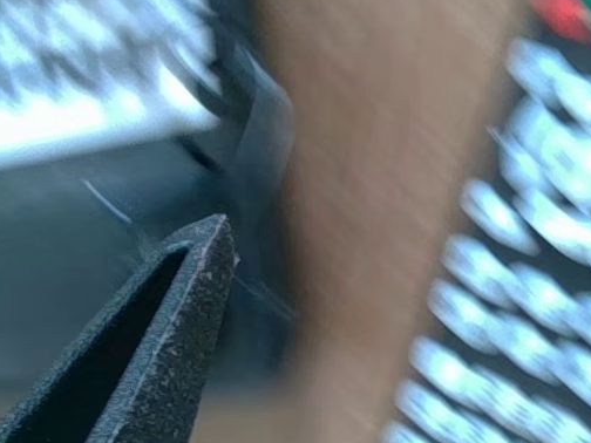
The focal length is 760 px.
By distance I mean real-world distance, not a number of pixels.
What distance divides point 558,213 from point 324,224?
0.242 ft

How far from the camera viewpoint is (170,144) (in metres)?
0.194

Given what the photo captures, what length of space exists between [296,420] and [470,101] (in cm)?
10.6

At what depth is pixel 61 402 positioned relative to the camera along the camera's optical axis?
94 mm

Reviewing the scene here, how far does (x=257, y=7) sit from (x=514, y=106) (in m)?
0.088

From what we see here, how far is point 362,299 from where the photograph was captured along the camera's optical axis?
0.206m

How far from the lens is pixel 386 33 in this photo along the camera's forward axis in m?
0.195

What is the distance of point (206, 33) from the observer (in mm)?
189

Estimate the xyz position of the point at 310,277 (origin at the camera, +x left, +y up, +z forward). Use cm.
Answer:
(-0.5, -1.6, 21.7)

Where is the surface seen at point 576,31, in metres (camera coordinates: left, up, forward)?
(-0.057, 0.039, 0.150)

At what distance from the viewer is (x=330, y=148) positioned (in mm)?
209

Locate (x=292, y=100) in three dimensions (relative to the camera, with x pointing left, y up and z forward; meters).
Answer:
(0.000, 0.033, 0.215)

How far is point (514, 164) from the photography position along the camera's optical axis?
0.162m

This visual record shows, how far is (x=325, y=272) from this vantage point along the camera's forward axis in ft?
0.700

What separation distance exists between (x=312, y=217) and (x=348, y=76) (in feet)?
0.129

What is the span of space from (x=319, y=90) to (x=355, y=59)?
0.55 inches

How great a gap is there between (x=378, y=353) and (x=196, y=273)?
0.100 m

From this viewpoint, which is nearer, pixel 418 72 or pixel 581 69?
pixel 581 69

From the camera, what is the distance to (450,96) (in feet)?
0.604
